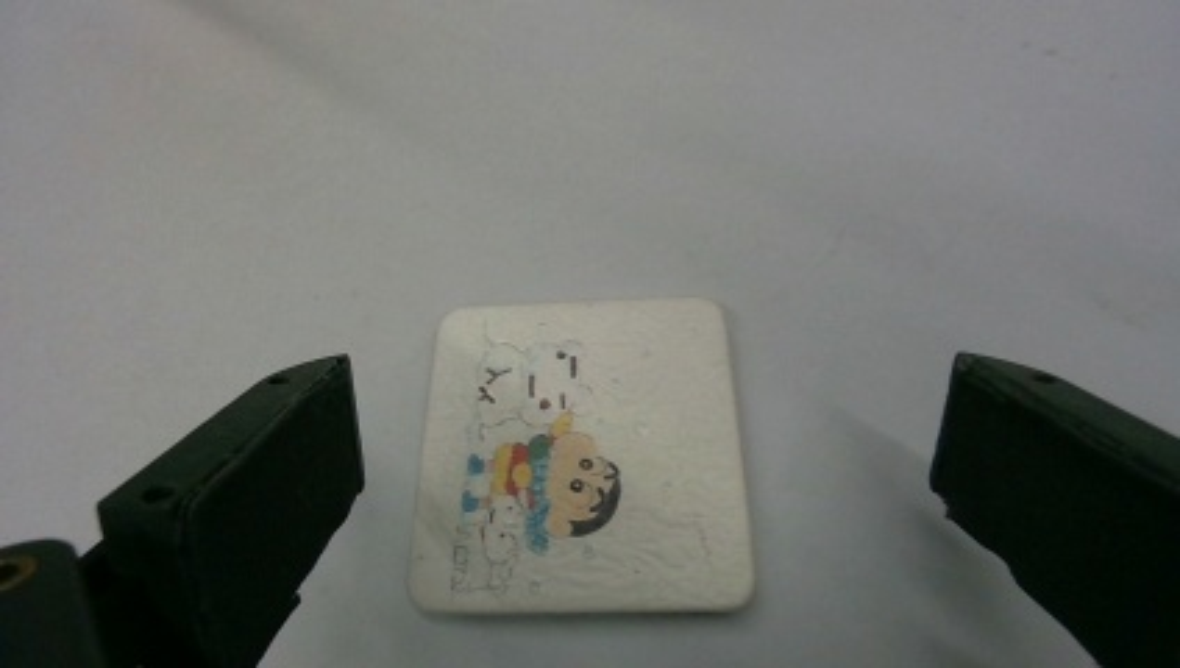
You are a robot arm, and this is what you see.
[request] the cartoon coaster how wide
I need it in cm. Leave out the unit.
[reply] 5.8
